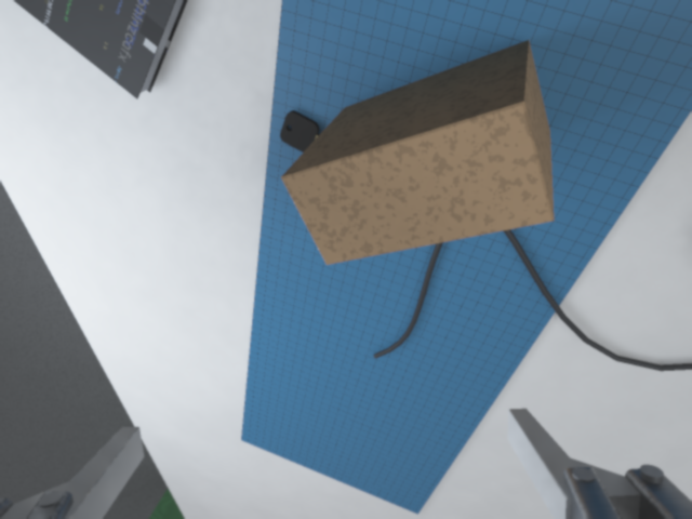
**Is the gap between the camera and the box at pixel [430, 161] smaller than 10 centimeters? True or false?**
false

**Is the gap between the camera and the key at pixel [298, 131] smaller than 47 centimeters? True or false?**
true

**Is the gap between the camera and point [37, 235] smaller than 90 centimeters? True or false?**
true

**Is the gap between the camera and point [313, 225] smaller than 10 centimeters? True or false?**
false

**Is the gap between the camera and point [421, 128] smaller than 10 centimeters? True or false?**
false

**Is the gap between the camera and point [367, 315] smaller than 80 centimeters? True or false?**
true

